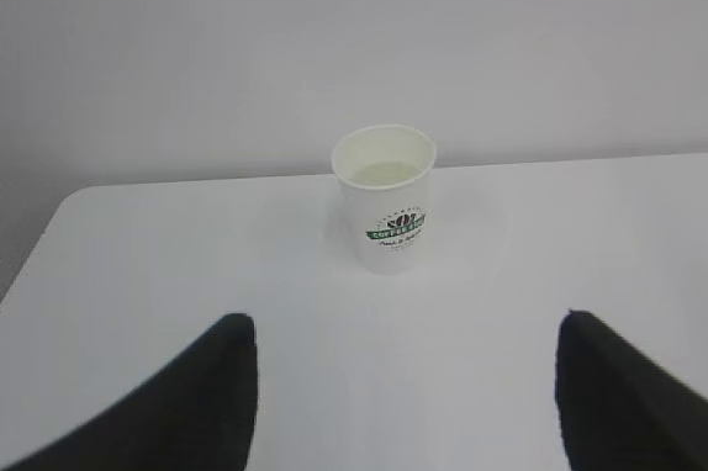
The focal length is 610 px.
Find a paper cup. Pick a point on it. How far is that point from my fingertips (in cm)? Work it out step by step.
Where the fingertips would meet: at (406, 358), depth ≈ 12.0 cm
Paper cup: at (382, 163), depth ≈ 54.3 cm
Ahead = object depth - fingertip depth = 54.3 - 12.0 = 42.3 cm
Right of the fingertips ≈ -1.3 cm
Down from the fingertips ≈ -6.3 cm
Straight-line distance = √(ahead² + right² + down²) = √(42.3² + (-1.3)² + (-6.3)²) = 42.8 cm
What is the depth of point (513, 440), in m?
0.418
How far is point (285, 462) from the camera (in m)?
0.414
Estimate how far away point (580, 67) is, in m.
0.618
